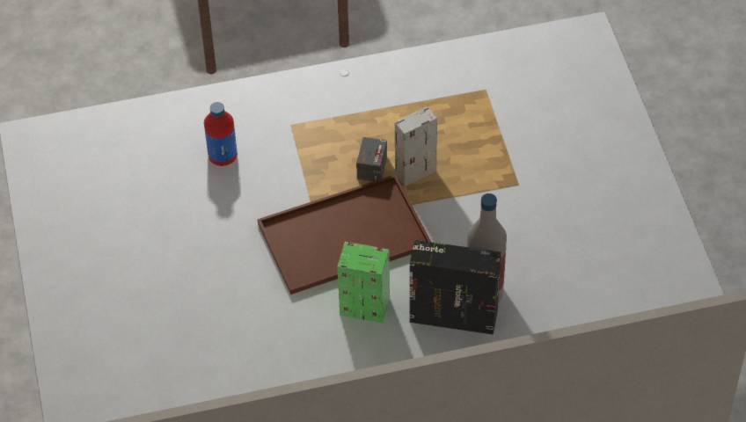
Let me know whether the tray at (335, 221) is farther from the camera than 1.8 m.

Yes.

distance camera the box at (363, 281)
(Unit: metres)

Approx. 3.8 m.

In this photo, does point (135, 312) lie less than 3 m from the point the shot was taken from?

No.

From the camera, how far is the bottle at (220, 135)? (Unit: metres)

Approx. 4.1 m.

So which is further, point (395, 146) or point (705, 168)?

Point (705, 168).

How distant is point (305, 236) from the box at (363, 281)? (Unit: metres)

Approx. 0.3 m.

